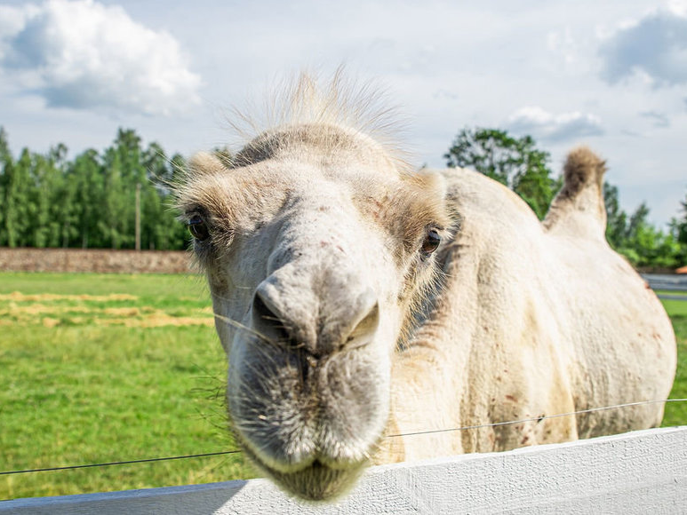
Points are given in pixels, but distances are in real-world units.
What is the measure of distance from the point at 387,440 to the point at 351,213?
2.77ft

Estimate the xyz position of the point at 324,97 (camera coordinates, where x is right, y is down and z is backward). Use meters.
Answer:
(-0.10, -0.85, -3.16)

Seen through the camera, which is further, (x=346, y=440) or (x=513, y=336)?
(x=513, y=336)

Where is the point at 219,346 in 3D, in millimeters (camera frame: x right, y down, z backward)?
(-642, 464, -3095)

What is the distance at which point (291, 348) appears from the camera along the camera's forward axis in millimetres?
1571

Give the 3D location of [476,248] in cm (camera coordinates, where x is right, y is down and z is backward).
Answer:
(89, -6, -402)

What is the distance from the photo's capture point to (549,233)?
6100 millimetres

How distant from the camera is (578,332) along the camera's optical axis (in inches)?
189

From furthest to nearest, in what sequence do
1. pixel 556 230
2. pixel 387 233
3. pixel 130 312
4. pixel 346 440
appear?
pixel 130 312, pixel 556 230, pixel 387 233, pixel 346 440

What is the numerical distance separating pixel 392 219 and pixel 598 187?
5366 mm

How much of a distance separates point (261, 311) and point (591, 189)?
238 inches

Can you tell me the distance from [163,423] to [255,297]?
21.7ft

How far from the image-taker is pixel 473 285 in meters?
3.81

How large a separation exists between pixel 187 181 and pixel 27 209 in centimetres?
7402

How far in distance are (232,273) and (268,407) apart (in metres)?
0.83

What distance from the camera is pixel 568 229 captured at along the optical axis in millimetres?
6443

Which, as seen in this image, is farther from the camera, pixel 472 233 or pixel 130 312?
pixel 130 312

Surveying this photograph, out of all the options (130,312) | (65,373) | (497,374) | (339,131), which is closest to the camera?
(339,131)

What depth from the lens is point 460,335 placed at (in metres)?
3.49

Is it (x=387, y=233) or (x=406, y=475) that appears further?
(x=387, y=233)

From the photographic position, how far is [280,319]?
155 centimetres

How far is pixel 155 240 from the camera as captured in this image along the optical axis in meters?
67.6

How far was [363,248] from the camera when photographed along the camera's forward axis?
2009 mm
